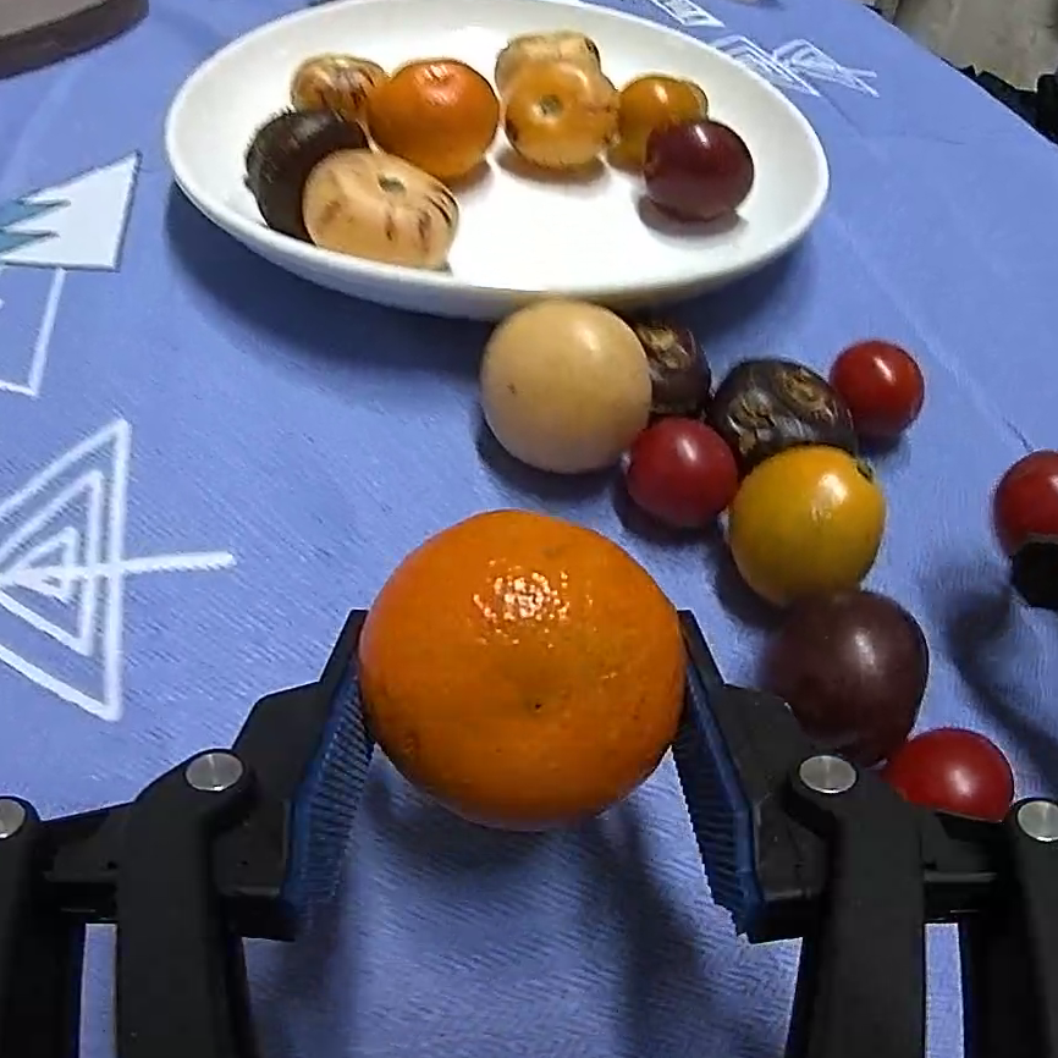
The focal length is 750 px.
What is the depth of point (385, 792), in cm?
13.8
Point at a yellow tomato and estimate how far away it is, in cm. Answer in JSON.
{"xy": [804, 521], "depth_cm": 15.6}
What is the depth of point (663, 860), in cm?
13.3
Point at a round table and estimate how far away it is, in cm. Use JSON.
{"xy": [33, 367], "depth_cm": 20.1}
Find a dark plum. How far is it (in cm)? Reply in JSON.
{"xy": [849, 674], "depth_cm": 12.9}
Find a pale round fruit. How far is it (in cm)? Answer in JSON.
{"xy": [563, 385], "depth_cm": 17.1}
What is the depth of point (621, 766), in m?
0.091
